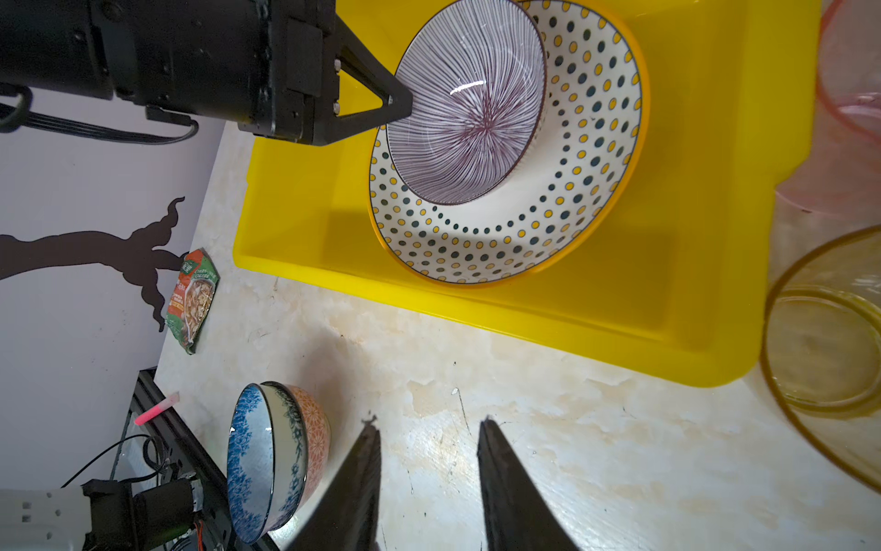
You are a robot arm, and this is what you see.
Is it a move to the right to line the TCP up with the blue floral bowl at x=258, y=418? (Y/N) Answer: N
Estimate the left/right move needed to align the gripper with the yellow plastic bin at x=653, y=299. [inches] Answer: right by 5.8 inches
How far must you still advance to be level with the blue floral bowl, in inches? Answer: 6.4 inches
How far forward is the yellow plastic bin, measured from the fingertips along where the gripper points, in inches? Answer: 4.1 inches
